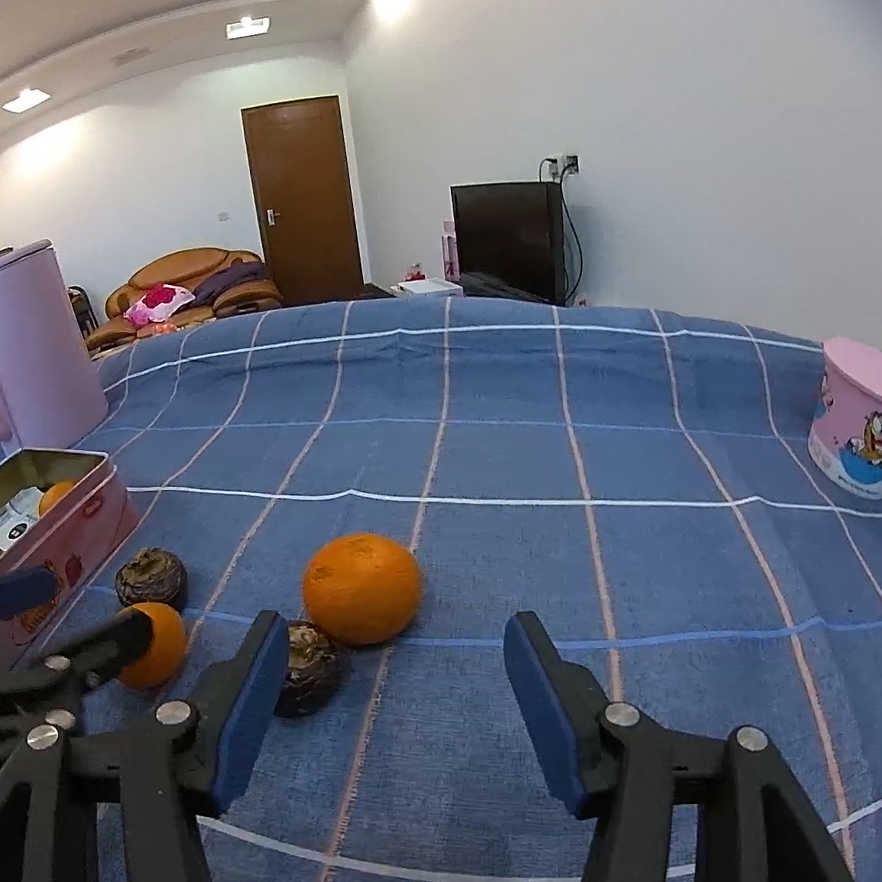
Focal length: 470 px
**Question:** Determine whether the larger orange is wider than 3 inches.
**Answer:** nope

**Question:** Give an estimate of the distance between the dark fruit @ (312, 665) and the larger orange @ (362, 588). (Unit: inches)
**Answer:** 1.3 inches

